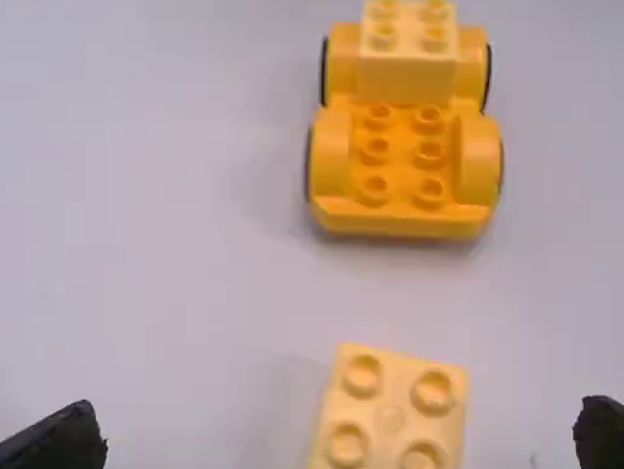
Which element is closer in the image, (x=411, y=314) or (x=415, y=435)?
(x=415, y=435)

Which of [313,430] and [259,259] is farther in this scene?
[259,259]

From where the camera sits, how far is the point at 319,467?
9.9 centimetres

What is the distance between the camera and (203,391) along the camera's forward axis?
0.136 m

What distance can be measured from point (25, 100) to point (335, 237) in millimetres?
149

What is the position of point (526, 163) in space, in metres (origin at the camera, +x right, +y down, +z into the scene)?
(0.079, -0.026, 0.179)

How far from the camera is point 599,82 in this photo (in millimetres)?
202

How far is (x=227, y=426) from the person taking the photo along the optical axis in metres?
0.130

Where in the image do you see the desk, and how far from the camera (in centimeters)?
(140, 245), 16.6 centimeters

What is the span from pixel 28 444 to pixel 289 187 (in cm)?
11.8

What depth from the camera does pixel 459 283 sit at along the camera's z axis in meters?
0.151

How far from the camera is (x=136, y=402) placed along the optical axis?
0.445 feet

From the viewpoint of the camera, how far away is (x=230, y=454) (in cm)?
12.6

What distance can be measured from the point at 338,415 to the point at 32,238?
0.126 m

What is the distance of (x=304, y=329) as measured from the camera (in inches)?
5.72

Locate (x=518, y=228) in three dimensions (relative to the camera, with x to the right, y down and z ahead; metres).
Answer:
(0.069, -0.002, 0.162)

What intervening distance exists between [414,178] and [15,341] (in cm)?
12.9

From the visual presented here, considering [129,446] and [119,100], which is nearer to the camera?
[129,446]
